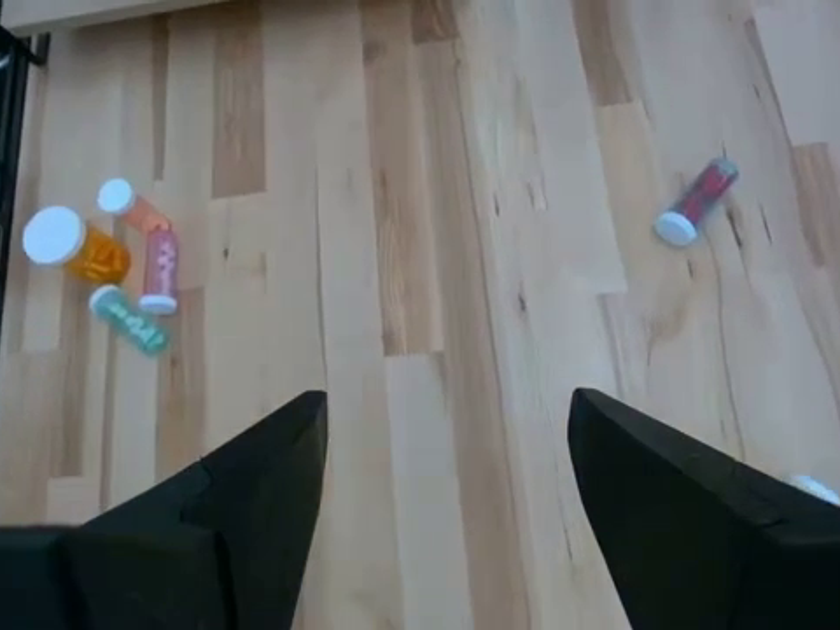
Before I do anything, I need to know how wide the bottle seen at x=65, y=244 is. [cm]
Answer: 3.7 cm
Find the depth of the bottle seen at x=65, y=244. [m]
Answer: 0.394 m
